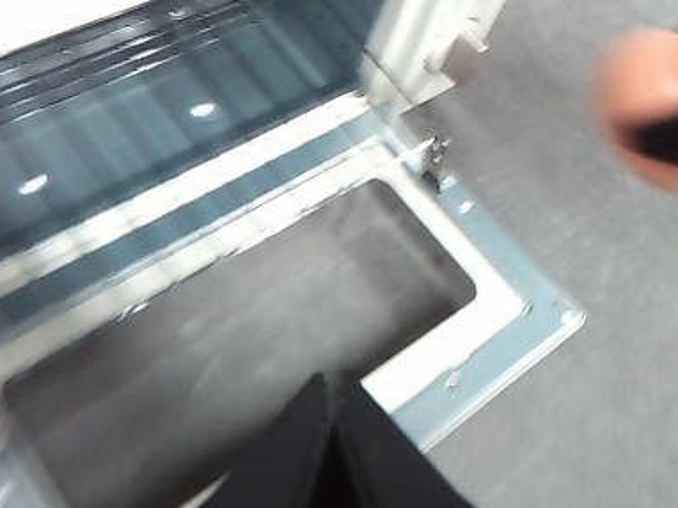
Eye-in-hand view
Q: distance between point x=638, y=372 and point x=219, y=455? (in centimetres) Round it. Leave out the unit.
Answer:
24
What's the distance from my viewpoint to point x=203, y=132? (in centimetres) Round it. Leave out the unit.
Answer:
45
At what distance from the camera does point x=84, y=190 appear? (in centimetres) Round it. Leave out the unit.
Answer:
42
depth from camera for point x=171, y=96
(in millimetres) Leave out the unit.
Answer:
455
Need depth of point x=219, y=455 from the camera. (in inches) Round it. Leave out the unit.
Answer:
15
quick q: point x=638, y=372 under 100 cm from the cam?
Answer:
yes
